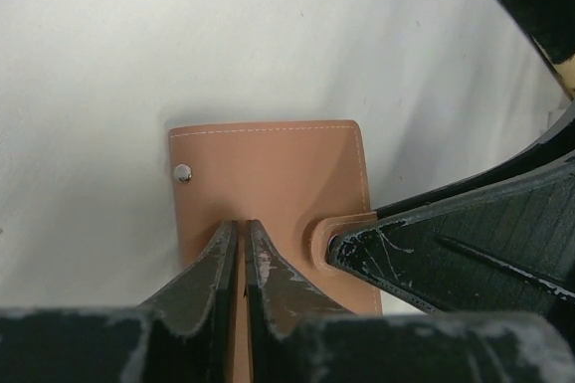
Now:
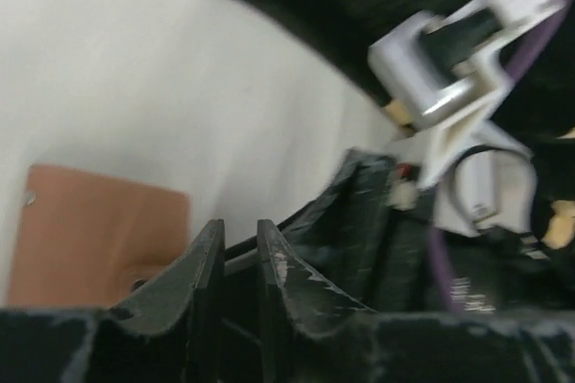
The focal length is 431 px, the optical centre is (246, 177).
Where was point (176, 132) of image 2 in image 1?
[340, 70]
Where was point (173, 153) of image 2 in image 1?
[336, 96]
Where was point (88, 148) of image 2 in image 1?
[245, 78]
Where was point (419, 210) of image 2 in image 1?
moved
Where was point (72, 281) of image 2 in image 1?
hidden
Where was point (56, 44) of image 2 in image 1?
out of view
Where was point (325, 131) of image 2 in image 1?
[492, 89]
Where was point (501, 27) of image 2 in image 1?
moved
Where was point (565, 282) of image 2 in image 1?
moved
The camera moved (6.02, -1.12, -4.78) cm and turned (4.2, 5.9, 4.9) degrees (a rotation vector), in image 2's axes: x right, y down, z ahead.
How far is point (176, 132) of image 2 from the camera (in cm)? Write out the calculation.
Same point in image 1: (340, 70)
Lens distortion: small
Corrected for the turn = (340, 70) rotated by (-4.2, -5.9, -4.9) degrees = (286, 99)
Shift in x = 286 - 176 = 110 px
Pixels from centre = 286 - 246 = 40 px
Depth = (focal length * move right - pixels from centre * move ahead) / shift = (431 * 6.02 - 40 * (-4.78)) / 110 = (2594.62 - (-191.2)) / 110 = 2785.82 / 110 = 25.3 cm
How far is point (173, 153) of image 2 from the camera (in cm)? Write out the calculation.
Same point in image 1: (336, 96)
Lens distortion: small
Corrected for the turn = (336, 96) rotated by (-4.2, -5.9, -4.9) degrees = (284, 124)
Shift in x = 284 - 173 = 111 px
Pixels from centre = 284 - 246 = 38 px
Depth = (focal length * move right - pixels from centre * move ahead) / shift = (431 * 6.02 - 38 * (-4.78)) / 111 = (2594.62 - (-181.64)) / 111 = 2776.26 / 111 = 25.0 cm
